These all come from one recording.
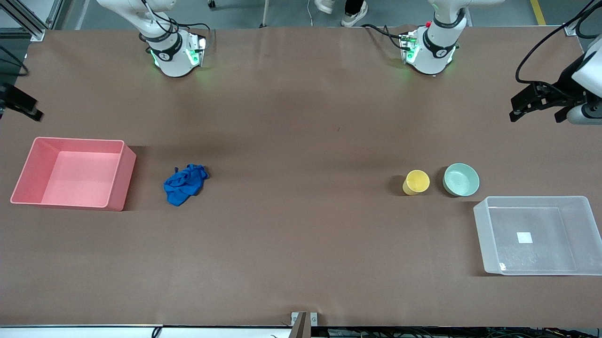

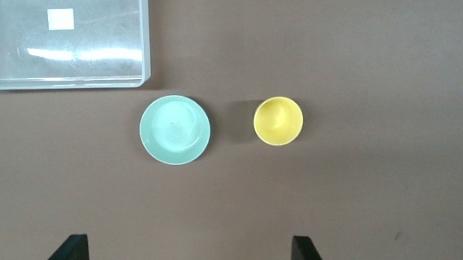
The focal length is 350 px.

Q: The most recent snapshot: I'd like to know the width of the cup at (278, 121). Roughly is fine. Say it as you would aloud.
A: eight centimetres
